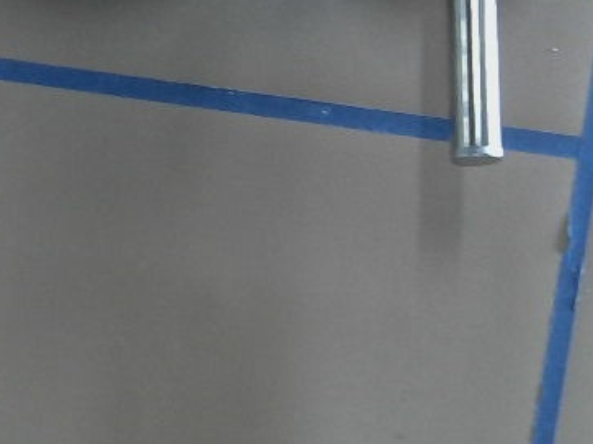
<question>Please tell me the depth of pixel (x=569, y=322) as seen from the camera.</question>
<answer>33.4cm</answer>
<question>what's the real distance pixel (x=187, y=13) to pixel (x=201, y=13)</question>
<answer>0.7cm</answer>
<question>Depth reading at pixel (x=497, y=209)?</question>
<answer>33.6cm</answer>
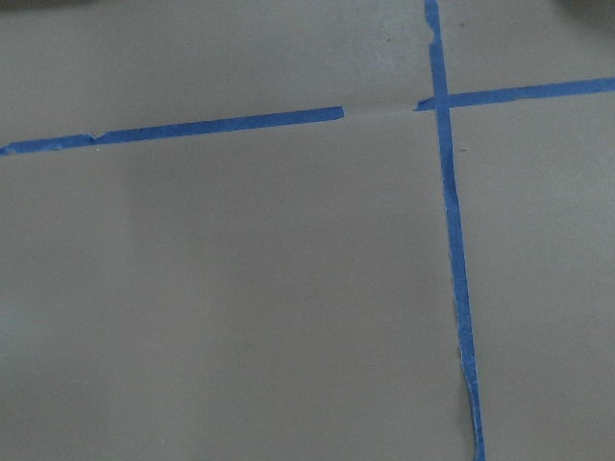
<question>Please tell me the depth of pixel (x=354, y=259) as seen from the camera.</question>
<answer>32.3cm</answer>
<question>what's the real distance pixel (x=351, y=82) to pixel (x=354, y=259)</question>
<answer>13.3cm</answer>
<question>Depth reading at pixel (x=432, y=228)?</question>
<answer>32.0cm</answer>
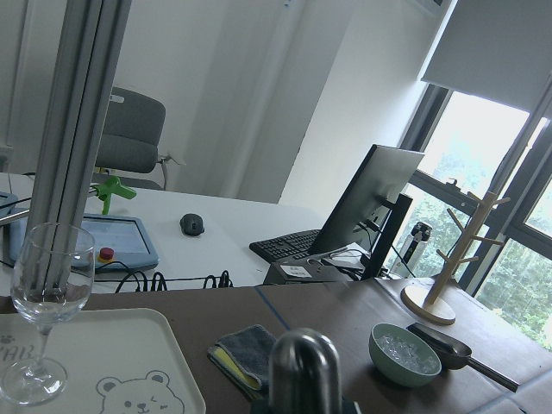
<question>Please tell me the depth of pixel (x=210, y=255) as seen from the camera.</question>
<answer>112.9cm</answer>
<question>what's the real distance pixel (x=1, y=89) to pixel (x=191, y=323)</question>
<answer>210.9cm</answer>
<question>Depth reading at pixel (x=185, y=299)?</question>
<answer>72.4cm</answer>
